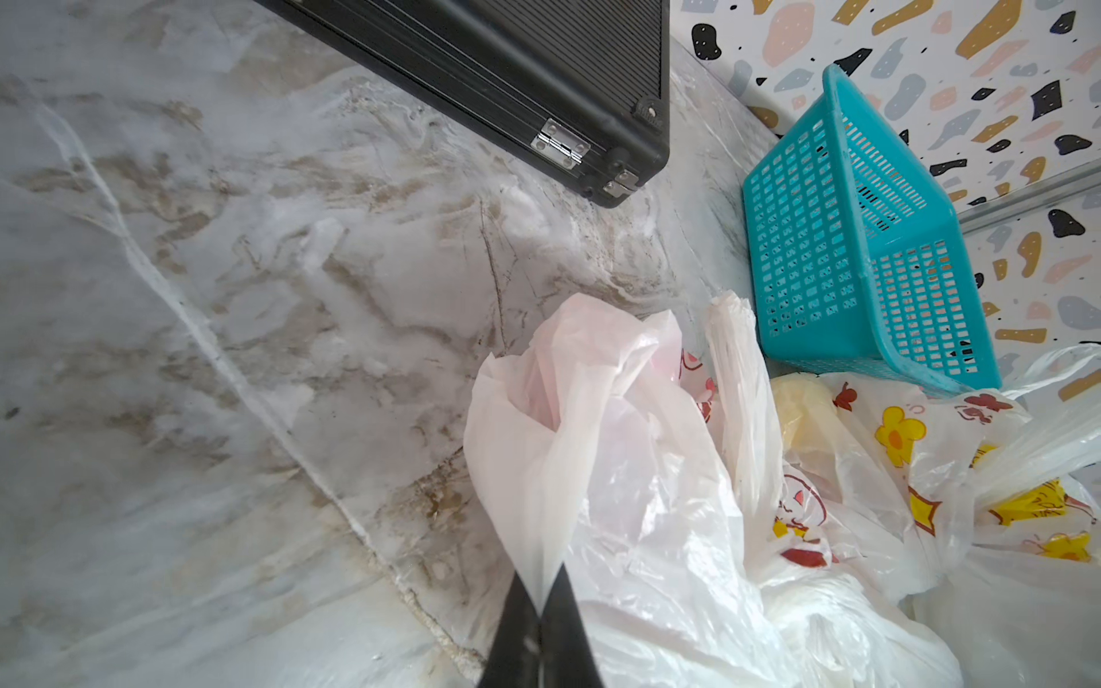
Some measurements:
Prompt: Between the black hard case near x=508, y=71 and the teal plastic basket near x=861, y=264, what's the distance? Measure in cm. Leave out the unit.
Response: 26.9

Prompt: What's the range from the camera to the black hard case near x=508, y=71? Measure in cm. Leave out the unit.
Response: 20.4

